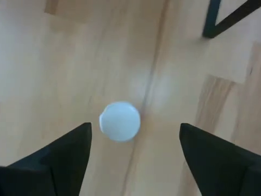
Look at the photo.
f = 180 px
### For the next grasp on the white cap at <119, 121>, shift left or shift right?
left

